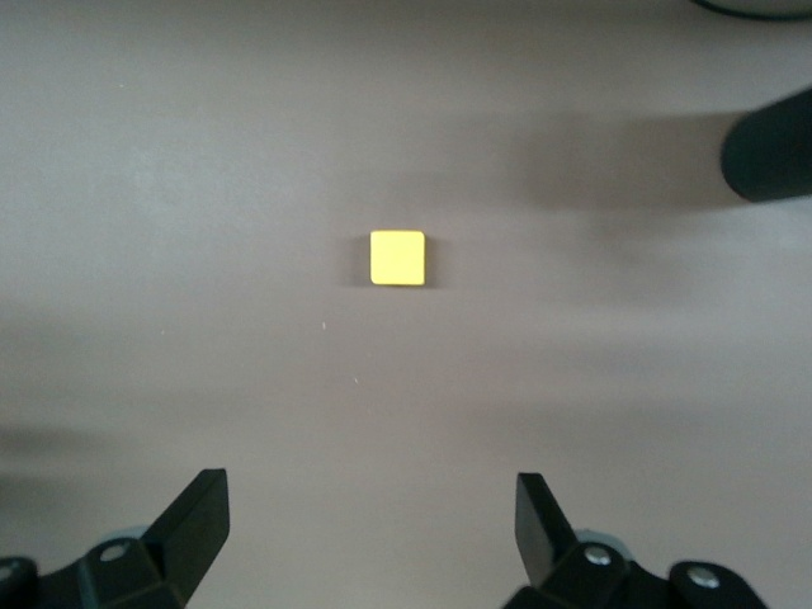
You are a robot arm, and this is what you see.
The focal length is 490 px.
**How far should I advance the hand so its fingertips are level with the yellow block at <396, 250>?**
31 centimetres

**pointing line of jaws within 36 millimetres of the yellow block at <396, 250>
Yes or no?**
no

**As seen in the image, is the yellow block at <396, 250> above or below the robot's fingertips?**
above

